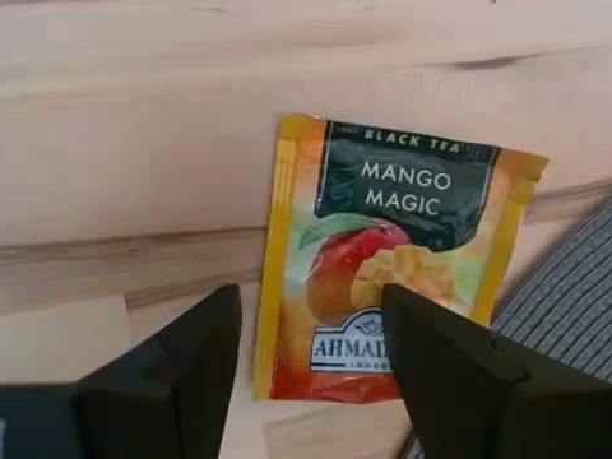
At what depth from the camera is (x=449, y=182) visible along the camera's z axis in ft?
0.35

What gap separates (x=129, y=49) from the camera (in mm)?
86

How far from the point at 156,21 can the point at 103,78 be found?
1.7 centimetres

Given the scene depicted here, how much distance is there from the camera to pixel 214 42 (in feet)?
0.30

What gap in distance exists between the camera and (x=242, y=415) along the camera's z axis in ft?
0.36

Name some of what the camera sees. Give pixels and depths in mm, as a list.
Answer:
- grey mat (602, 306): 130 mm
- mango tea packet (386, 255): 108 mm

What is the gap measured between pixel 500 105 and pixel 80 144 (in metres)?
0.10

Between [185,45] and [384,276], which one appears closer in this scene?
[185,45]

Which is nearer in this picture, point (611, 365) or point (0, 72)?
point (0, 72)

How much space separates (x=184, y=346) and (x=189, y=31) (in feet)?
0.22

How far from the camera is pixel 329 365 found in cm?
11.1

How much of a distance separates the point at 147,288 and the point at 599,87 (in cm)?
13.0

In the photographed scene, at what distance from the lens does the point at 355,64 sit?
0.10 metres

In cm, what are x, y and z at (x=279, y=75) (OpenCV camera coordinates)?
(-0.6, -3.5, 9.5)

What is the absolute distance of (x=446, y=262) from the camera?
11.4 centimetres

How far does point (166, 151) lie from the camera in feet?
0.30

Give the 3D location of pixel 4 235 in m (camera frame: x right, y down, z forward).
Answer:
(-0.067, 0.001, 0.086)

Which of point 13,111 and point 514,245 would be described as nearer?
point 13,111
